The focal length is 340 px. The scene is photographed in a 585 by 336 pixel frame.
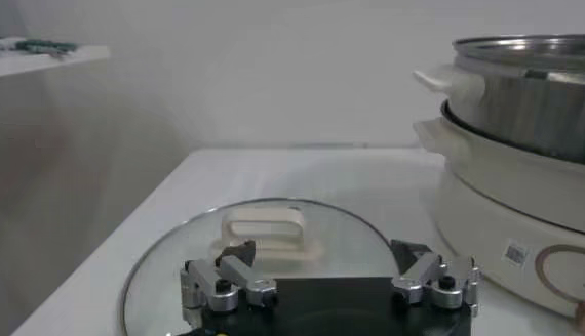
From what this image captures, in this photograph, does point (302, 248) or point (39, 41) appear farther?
point (39, 41)

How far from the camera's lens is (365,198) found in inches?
19.77

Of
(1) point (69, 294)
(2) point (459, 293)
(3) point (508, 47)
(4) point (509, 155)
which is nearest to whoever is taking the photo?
(2) point (459, 293)

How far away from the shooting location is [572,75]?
0.719ft

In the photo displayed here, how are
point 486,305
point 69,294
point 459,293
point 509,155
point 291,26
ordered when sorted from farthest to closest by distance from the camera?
point 291,26, point 69,294, point 486,305, point 509,155, point 459,293

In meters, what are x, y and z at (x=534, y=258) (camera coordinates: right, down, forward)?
(0.207, 0.078, 0.277)

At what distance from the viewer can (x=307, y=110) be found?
0.67 meters

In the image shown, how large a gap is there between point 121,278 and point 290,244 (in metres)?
0.19

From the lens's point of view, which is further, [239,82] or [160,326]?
[239,82]

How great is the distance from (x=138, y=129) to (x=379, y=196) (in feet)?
1.72

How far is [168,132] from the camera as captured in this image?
2.371 ft

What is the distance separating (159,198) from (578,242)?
512 mm

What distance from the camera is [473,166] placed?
12.08 inches

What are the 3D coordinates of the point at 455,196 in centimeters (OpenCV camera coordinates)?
(17.2, 3.0, 34.8)

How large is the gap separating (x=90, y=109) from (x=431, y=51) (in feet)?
2.26

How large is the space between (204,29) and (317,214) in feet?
1.35

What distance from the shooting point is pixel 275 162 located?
2.091 feet

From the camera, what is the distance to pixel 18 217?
0.85 m

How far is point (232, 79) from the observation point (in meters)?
0.66

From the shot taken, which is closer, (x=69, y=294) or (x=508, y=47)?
(x=69, y=294)

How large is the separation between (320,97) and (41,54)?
1.421 feet

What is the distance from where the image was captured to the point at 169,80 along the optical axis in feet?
2.21

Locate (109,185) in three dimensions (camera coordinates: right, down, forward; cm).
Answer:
(-42.1, 4.1, 79.1)
